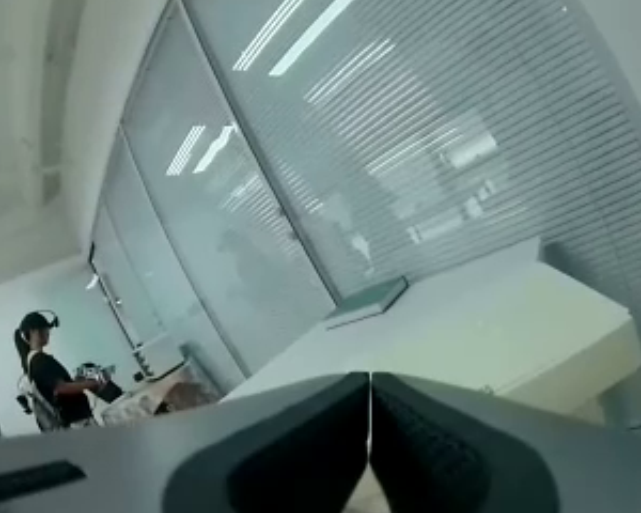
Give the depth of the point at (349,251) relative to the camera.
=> 112 cm.
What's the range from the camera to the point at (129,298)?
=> 323 cm.
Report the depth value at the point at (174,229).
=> 195 cm.
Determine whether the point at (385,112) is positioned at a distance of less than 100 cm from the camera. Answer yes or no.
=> Yes.
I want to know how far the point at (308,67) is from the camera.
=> 94 cm.
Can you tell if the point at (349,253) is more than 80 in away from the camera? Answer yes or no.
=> No.
